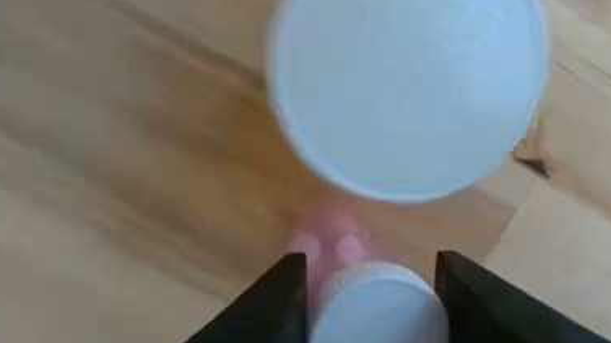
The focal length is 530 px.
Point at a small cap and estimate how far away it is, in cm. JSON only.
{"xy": [377, 340], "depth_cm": 9.0}
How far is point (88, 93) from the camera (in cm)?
14.3
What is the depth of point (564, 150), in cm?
15.8
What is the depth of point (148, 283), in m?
0.16
